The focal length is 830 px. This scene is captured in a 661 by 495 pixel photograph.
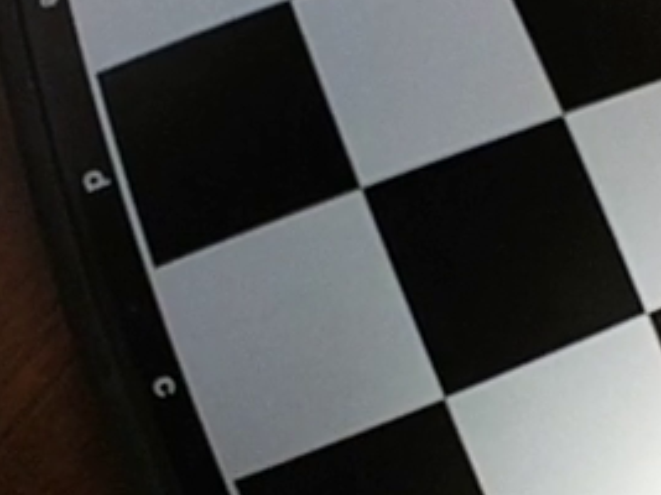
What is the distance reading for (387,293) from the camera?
0.115 metres

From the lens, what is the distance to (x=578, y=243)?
0.375ft

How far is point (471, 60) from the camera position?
0.119 m

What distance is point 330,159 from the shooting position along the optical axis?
11.8 centimetres

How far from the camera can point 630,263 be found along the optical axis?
4.47 inches

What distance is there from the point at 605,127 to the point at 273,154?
4.9cm

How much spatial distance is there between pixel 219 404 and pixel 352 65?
0.052 meters

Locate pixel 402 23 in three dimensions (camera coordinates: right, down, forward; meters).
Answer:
(0.010, -0.033, 0.121)

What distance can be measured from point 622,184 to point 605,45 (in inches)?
0.86

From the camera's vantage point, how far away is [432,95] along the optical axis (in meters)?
0.119

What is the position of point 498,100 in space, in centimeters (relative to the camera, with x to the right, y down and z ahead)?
(2.4, -2.2, 11.8)

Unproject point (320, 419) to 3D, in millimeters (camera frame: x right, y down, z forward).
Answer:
(-2, 23, 113)

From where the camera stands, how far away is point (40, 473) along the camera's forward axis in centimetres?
13.0

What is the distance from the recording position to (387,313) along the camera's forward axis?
0.114 m

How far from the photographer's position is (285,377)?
0.114 metres

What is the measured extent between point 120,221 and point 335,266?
3.2 cm

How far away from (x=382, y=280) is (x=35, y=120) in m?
0.059

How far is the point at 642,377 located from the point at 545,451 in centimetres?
1.8
